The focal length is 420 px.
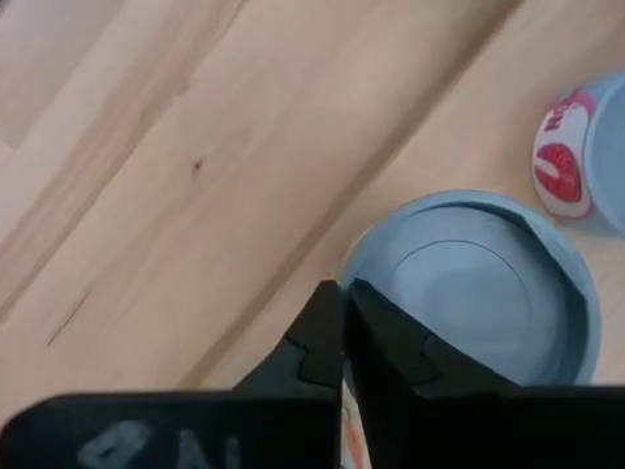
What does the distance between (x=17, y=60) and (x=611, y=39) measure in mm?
265

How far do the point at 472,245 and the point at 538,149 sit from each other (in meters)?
0.07

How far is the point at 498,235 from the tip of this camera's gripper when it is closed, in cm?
4.5

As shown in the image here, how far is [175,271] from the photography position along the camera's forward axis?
8.50 inches

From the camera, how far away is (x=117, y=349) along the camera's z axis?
221 mm

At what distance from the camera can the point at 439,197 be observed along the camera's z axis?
0.11 metres

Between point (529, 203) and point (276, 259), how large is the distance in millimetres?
117

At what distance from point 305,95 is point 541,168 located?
0.359 ft

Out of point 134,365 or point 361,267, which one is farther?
point 134,365

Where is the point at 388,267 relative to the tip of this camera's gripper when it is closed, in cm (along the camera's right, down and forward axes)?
(1.2, -1.0, 0.4)

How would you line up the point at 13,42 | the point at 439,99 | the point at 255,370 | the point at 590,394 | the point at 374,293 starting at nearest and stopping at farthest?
the point at 590,394
the point at 255,370
the point at 374,293
the point at 439,99
the point at 13,42

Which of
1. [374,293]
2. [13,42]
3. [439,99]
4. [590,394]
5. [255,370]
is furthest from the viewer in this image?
[13,42]

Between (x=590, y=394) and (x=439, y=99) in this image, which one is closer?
(x=590, y=394)

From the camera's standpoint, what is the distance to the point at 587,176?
0.447ft

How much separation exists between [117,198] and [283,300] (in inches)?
4.13

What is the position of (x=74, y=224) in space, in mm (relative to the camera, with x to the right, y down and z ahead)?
(-122, -5, 213)

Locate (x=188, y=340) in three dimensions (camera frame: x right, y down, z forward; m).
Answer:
(-0.065, 0.055, 0.220)

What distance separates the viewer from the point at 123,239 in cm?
21.4

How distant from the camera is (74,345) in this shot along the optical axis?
0.22 m

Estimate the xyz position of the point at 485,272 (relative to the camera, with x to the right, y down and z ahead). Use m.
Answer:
(0.046, 0.010, 0.113)

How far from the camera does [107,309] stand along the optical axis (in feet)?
0.72

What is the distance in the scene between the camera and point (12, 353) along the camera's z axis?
0.22 m

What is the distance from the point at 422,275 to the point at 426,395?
6.1cm

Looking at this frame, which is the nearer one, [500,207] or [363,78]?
[500,207]

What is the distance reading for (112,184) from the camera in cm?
21.1

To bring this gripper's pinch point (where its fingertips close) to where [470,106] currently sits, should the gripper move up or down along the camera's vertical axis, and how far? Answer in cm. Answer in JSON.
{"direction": "up", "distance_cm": 6.8}

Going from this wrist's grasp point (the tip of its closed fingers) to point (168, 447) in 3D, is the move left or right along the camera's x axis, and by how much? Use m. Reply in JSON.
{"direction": "left", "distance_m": 0.020}
